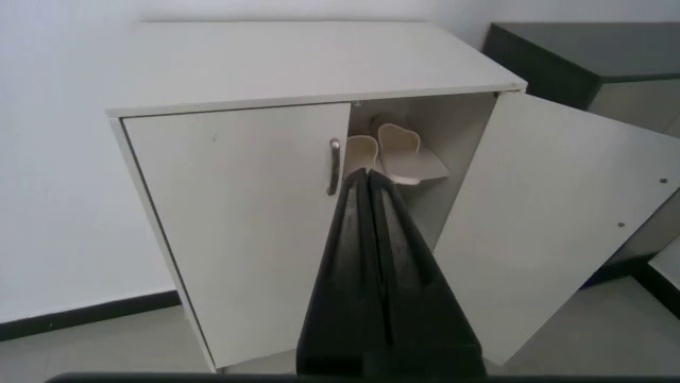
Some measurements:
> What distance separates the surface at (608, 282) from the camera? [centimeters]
134.2 cm
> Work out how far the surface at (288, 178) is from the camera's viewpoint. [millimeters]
504 mm
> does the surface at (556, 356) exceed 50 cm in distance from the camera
yes
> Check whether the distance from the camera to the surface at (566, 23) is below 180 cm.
yes
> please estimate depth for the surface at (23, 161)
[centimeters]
68.6 cm
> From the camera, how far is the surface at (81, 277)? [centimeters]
92.1 cm
